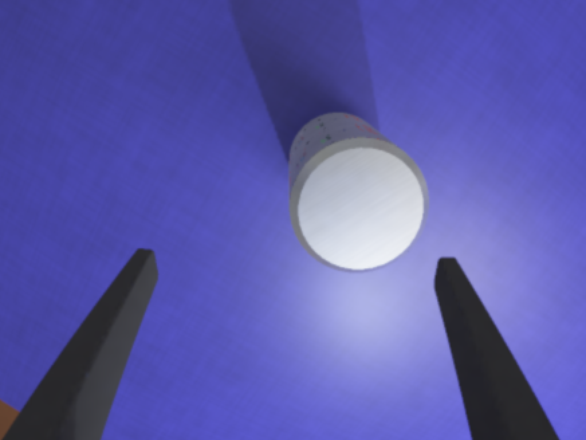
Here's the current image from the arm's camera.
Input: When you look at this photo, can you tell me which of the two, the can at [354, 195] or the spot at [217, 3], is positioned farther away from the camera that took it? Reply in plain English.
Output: The spot at [217, 3], I'd say.
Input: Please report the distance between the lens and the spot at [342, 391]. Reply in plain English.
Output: 0.399 metres or so.
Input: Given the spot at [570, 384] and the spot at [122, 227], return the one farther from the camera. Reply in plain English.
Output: I'd go with the spot at [570, 384].
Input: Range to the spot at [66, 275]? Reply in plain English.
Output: Roughly 0.364 metres.
